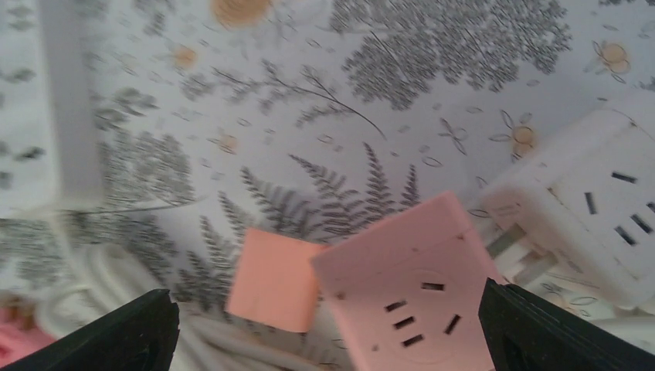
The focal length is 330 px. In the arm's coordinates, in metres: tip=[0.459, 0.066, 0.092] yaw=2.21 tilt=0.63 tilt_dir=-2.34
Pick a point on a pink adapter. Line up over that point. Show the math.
Pink adapter: at (403, 276)
Spot straight below the gripper: (343, 295)
Gap right in the picture ≈ 0.021 m
Gap up in the picture ≈ 0.007 m
Picture right, in the arm's axes = (cos(yaw), sin(yaw)) = (cos(2.21), sin(2.21)) = (-0.597, 0.803)
Picture up, in the arm's axes = (-sin(yaw), cos(yaw)) = (-0.803, -0.597)
Move = gap right * picture right + gap up * picture up = 0.021 * (-0.597, 0.803) + 0.007 * (-0.803, -0.597) = (-0.018, 0.013) m
New position = tip + move = (0.459, 0.066) + (-0.018, 0.013) = (0.441, 0.079) m
Distance to move = sqrt((-0.018)^2 + 0.013^2) = 0.022 m
Lined up before the move (within 0.02 m)? 0.022 >= 0.02, so no
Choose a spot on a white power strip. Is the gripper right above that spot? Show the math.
White power strip: at (51, 175)
Spot straight below the gripper: (343, 295)
Gap right in the picture ≈ -0.163 m
Gap up in the picture ≈ 0.055 m
Picture right, in the arm's axes = (cos(yaw), sin(yaw)) = (cos(2.21), sin(2.21)) = (-0.597, 0.803)
Picture up, in the arm's axes = (-sin(yaw), cos(yaw)) = (-0.803, -0.597)
Move = gap right * picture right + gap up * picture up = -0.163 * (-0.597, 0.803) + 0.055 * (-0.803, -0.597) = (0.053, -0.164) m
New position = tip + move = (0.459, 0.066) + (0.053, -0.164) = (0.512, -0.098) m
Distance to move = sqrt(0.053^2 + (-0.164)^2) = 0.172 m
Lined up (within 0.02 m)? 0.172 >= 0.02, so no
